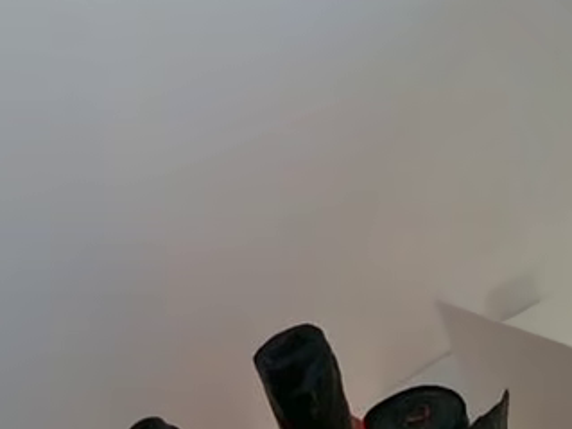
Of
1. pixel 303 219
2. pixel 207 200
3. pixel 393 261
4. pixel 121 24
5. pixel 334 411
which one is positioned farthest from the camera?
pixel 393 261

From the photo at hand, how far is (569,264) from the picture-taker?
598mm

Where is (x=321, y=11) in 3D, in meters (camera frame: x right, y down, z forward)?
(0.028, -0.156, 0.564)

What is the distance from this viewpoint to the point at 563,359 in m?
0.417

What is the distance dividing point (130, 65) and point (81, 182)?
0.285ft

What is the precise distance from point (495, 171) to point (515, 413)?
25.8cm

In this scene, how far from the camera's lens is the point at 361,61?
0.585m

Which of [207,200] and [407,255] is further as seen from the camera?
[407,255]

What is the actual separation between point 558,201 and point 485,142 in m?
0.120

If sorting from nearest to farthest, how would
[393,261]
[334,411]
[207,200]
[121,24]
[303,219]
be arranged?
[334,411]
[121,24]
[207,200]
[303,219]
[393,261]

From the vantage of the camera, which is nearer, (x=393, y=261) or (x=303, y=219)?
(x=303, y=219)

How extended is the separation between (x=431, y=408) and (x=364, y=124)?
32.8cm

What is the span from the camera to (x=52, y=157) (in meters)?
0.477

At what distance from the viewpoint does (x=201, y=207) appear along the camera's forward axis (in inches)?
20.91

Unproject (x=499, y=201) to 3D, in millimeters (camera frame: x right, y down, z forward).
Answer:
(203, -11, 677)

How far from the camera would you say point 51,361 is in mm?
486

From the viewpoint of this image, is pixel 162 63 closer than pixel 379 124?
Yes

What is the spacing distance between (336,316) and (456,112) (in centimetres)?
21.2

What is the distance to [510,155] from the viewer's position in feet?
2.220

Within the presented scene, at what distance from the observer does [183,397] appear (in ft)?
1.767

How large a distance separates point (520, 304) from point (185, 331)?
0.277 meters

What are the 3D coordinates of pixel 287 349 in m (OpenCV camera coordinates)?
(0.001, 0.078, 0.403)

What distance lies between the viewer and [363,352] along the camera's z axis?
61.9 cm
